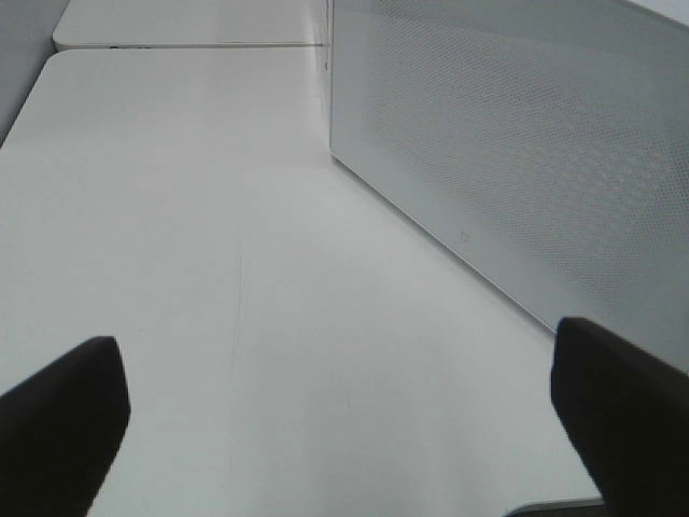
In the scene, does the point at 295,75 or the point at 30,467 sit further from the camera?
the point at 295,75

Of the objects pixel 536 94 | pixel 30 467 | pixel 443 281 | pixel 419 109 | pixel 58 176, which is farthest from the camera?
pixel 58 176

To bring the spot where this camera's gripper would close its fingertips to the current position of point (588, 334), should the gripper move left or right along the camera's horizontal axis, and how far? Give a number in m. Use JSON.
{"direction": "right", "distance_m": 0.050}

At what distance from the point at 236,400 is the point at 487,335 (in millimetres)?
198

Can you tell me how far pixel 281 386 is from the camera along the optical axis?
15.32 inches

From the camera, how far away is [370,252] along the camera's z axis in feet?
1.562

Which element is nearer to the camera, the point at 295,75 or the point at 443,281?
the point at 443,281

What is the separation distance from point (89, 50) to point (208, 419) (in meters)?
0.542

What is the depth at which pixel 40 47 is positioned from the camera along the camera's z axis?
2.238 feet

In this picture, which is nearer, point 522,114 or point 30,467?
point 30,467

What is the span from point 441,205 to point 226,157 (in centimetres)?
24.0

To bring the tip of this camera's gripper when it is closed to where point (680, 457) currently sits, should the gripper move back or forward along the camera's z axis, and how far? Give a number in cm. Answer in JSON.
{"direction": "back", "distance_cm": 4.0}

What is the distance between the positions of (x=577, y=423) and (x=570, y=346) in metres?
0.016

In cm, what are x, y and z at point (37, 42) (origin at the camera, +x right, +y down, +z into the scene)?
(-38.3, -24.2, 67.3)

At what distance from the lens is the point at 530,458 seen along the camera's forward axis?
359 mm

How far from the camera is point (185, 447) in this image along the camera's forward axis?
1.177ft

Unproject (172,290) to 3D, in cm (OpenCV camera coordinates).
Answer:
(-14.2, 4.6, 44.5)

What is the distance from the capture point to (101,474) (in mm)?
110

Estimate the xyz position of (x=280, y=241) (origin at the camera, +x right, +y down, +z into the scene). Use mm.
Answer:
(-57, 6, 483)

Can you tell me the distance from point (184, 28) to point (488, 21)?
528 mm

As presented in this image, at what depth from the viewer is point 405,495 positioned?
0.341 m

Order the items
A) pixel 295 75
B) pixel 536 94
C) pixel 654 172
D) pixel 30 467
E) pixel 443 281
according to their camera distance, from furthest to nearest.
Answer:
pixel 295 75
pixel 443 281
pixel 536 94
pixel 654 172
pixel 30 467

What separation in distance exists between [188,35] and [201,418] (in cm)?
54.4

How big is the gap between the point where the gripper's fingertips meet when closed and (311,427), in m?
0.269

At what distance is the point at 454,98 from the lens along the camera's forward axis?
0.385 metres

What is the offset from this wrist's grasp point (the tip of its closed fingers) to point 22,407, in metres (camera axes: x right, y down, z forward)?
(-0.052, -0.004, -0.033)

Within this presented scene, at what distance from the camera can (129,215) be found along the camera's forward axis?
50.0cm
